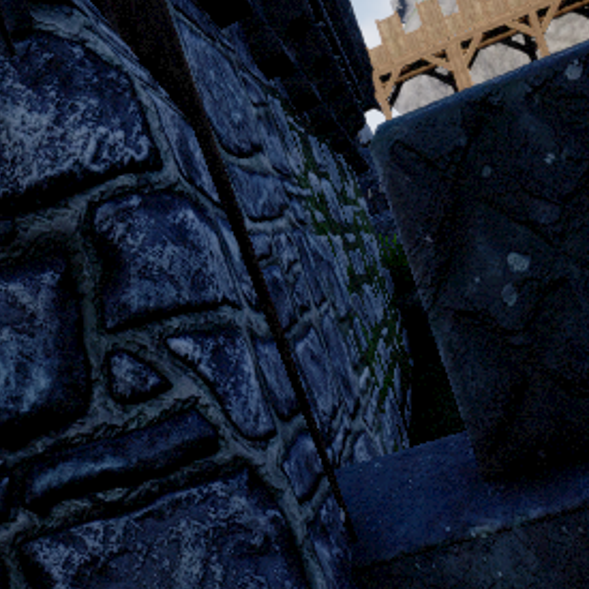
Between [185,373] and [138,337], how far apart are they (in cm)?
11

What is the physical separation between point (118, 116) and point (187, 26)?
166 cm

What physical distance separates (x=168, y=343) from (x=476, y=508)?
874mm

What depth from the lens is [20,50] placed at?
4.38 ft

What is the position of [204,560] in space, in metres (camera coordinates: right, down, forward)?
(-0.17, 0.52, 1.30)

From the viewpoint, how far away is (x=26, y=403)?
1358 millimetres

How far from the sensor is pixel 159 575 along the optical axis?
1320mm

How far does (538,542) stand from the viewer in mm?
1476

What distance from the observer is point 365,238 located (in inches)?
287

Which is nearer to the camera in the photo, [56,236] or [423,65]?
[56,236]

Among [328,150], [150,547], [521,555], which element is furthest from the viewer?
[328,150]

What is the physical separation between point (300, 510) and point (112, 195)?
722 mm

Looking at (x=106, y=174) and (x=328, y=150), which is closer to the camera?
(x=106, y=174)

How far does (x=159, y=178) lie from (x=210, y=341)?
1.09 ft

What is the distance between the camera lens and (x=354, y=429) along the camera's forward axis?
326cm

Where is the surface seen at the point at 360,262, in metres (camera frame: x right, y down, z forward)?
(0.59, -0.26, 6.09)

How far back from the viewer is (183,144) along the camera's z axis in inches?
58.4

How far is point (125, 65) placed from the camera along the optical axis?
4.62 ft

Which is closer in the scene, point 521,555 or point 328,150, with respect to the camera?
point 521,555

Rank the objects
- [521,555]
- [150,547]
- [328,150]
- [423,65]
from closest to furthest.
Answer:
[150,547], [521,555], [328,150], [423,65]

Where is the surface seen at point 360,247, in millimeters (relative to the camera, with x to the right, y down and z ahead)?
(634, -426, 6547)

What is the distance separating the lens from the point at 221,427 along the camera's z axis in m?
1.31

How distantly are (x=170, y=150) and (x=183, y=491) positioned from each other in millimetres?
668
